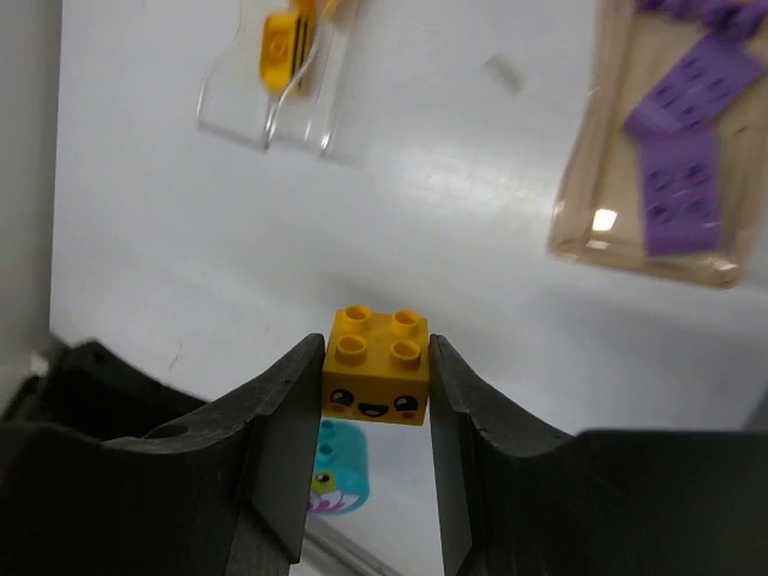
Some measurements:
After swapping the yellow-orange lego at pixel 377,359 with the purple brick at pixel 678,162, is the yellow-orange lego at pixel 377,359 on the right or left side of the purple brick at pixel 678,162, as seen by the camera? Right.
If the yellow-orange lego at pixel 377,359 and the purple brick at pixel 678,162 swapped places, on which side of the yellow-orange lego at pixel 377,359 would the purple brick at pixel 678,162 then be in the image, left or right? Left.
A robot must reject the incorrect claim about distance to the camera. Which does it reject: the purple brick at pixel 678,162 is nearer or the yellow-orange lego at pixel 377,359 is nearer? The purple brick is nearer.
